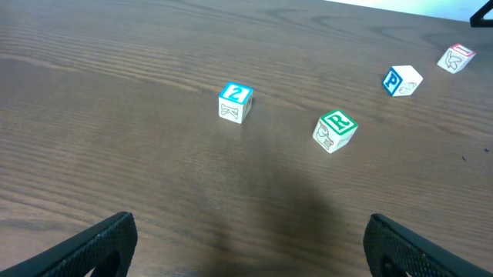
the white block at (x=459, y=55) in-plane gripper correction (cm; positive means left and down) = [-32, -2]
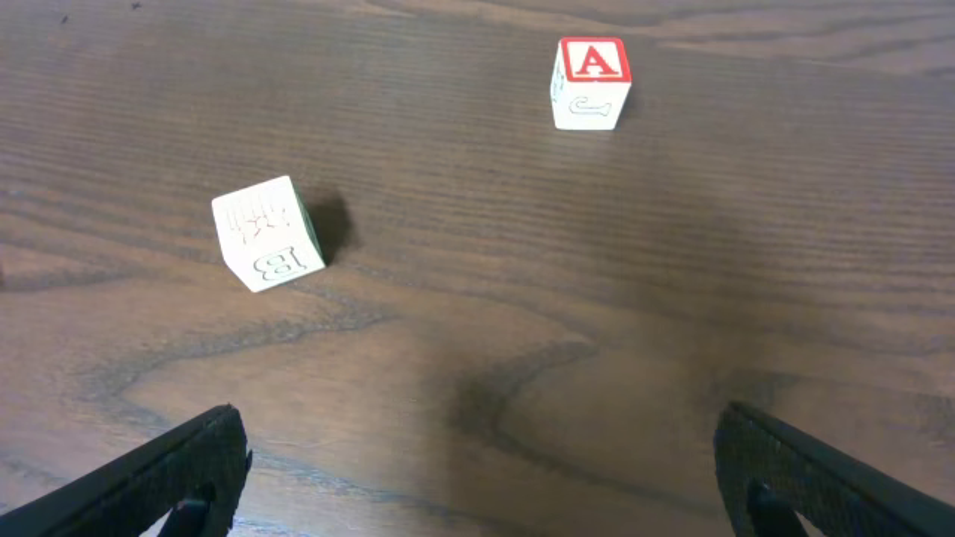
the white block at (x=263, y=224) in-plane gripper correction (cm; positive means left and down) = [+8, -1]
